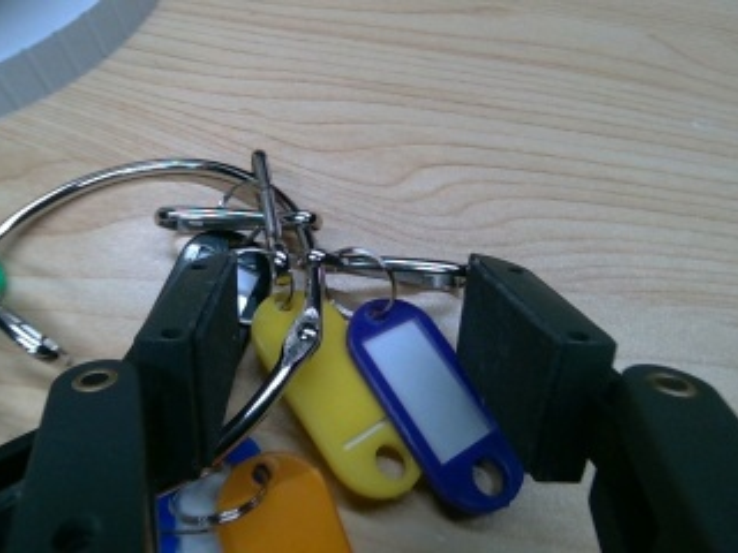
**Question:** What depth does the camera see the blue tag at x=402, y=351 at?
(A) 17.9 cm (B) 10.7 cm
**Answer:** B

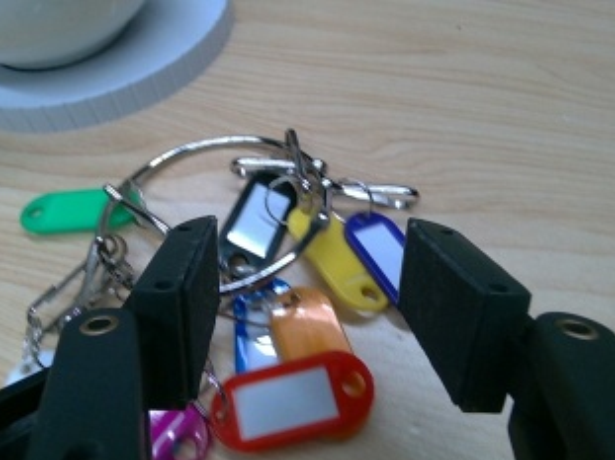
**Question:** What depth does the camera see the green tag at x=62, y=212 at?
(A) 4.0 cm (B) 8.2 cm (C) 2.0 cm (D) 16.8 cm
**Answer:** D

